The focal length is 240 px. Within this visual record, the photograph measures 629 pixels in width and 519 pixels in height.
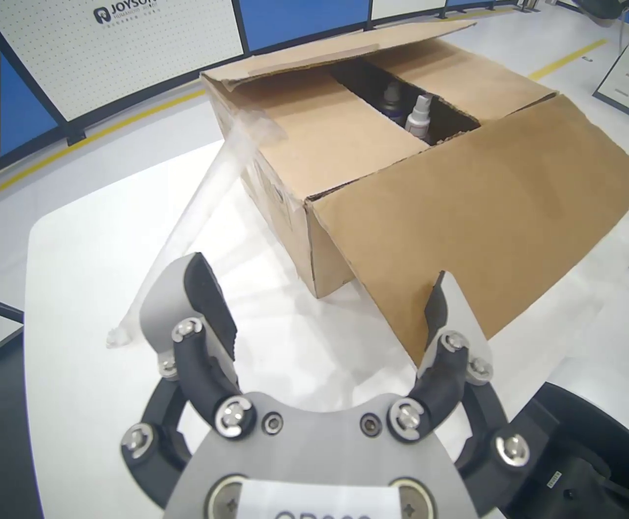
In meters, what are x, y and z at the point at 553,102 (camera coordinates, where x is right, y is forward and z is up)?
(0.238, 0.212, 0.160)

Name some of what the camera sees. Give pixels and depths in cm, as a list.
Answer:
- dark bottle (391, 99): 31.5 cm
- white spray bottle (417, 115): 25.8 cm

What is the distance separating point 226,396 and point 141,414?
0.841 feet

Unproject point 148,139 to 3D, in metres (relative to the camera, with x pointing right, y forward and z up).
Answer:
(-1.200, 1.587, 0.847)

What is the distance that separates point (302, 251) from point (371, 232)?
90mm

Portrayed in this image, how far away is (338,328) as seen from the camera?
26.7cm

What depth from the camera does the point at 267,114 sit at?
0.204 m

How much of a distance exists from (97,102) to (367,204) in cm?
252.8

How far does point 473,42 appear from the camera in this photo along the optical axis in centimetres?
208.1

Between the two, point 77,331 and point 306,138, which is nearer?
point 306,138

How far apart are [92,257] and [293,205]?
358 mm

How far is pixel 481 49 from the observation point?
2.030 metres

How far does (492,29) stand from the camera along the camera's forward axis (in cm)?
223.3

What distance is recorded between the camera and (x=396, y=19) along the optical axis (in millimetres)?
2202

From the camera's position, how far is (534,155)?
0.181 meters

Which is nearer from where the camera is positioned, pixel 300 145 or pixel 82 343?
pixel 300 145

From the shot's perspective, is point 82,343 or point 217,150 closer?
point 82,343

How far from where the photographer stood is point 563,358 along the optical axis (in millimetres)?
237
